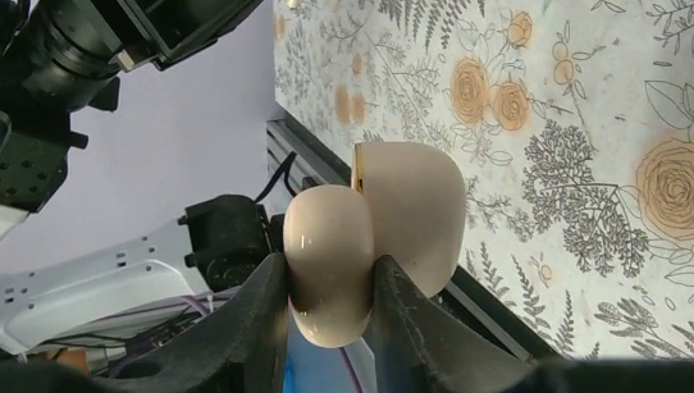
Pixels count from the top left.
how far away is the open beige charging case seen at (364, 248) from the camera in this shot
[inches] 5.1 inches or so.
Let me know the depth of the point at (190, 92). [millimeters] Roughly 776 millimeters from the viewpoint.
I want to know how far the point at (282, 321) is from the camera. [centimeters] The point at (282, 321) sits about 11.6 centimeters away.
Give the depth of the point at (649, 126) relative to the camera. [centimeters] I'd say 22.2 centimeters.
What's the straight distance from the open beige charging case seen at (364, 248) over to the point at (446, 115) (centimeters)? Around 24.9 centimeters, point to point.
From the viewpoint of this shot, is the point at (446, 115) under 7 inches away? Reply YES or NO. NO
